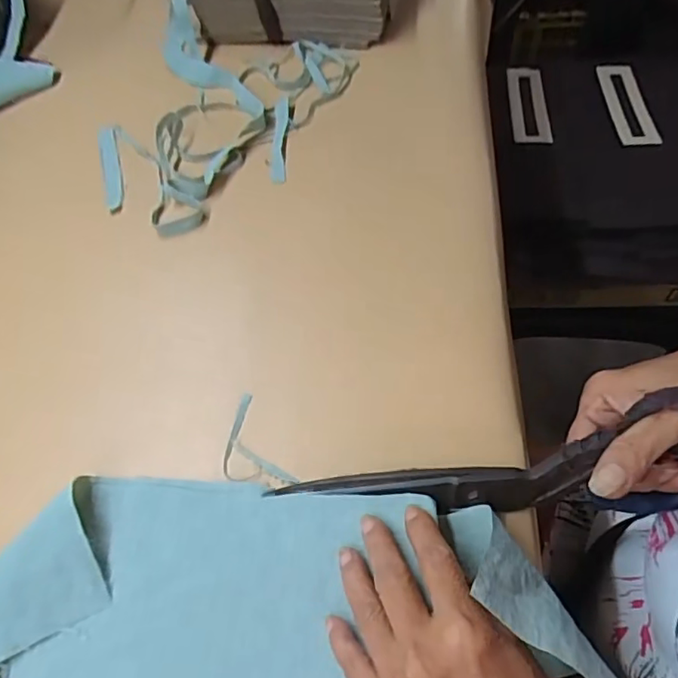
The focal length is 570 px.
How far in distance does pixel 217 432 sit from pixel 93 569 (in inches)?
13.52

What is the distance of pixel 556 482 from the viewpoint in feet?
0.879

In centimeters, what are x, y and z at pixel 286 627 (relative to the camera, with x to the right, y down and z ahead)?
(-2.5, 14.2, 26.8)

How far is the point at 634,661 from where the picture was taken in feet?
0.972

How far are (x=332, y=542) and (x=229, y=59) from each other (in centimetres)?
43.6

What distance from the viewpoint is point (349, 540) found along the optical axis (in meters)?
0.282

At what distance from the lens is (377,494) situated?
0.944ft

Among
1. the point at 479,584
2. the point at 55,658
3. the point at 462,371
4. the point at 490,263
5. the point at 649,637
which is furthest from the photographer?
the point at 462,371

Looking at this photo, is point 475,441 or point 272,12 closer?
point 272,12

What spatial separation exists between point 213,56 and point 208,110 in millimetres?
82

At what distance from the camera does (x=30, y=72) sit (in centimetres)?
54.1

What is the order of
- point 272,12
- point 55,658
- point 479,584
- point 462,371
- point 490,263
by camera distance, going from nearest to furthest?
point 479,584, point 55,658, point 272,12, point 490,263, point 462,371

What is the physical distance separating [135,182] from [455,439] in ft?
1.406

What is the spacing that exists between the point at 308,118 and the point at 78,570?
36.2 centimetres

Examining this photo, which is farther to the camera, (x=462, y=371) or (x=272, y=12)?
(x=462, y=371)

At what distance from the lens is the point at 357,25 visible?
51.4 cm

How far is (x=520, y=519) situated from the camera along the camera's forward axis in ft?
0.927

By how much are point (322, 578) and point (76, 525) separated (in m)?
0.129

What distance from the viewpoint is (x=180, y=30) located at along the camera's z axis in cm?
53.1

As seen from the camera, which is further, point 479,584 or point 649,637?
point 649,637

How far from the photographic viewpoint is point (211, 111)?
498 mm

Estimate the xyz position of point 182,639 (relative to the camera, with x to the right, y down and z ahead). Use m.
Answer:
(-0.075, 0.147, 0.271)

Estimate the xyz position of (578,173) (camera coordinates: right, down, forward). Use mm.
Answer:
(270, -183, 630)
